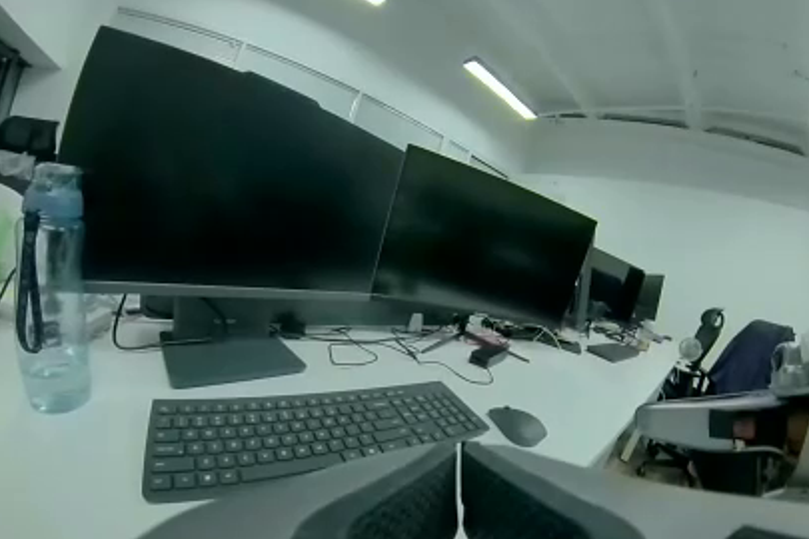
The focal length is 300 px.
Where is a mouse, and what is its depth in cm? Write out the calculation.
Pixel: (522, 430)
Edges: (488, 411), (542, 438)
Size in the image = √((542 - 488)² + (438 - 411)²) = 60 px
Real size ≈ 9.8 cm
Depth = focal length · real size / size in the image = 300 · 9.8 / 60 = 49.0 cm
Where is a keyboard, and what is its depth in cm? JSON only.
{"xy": [208, 448], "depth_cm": 22.9}
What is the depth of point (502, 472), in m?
0.08
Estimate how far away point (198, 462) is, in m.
0.21
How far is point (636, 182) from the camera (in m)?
3.42
